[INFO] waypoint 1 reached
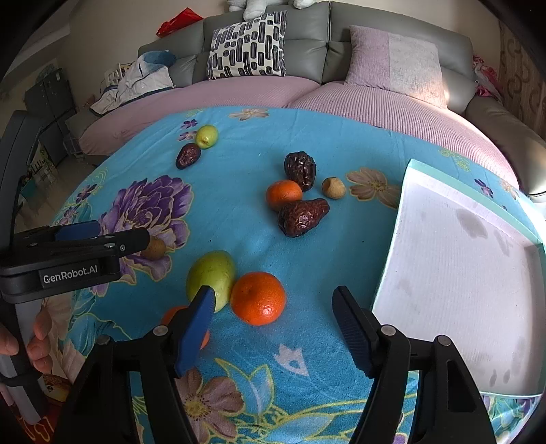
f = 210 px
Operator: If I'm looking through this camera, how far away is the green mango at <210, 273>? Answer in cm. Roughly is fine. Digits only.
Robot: 14
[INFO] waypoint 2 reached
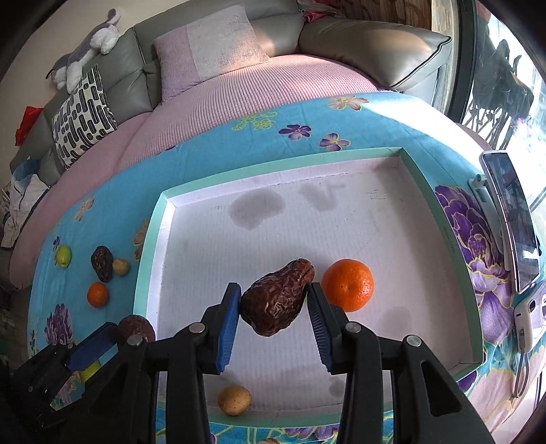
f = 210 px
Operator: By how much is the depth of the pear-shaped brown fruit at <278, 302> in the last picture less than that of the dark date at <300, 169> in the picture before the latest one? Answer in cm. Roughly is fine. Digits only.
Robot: 12
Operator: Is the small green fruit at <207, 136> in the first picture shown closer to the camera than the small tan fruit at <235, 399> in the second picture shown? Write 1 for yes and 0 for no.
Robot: 0
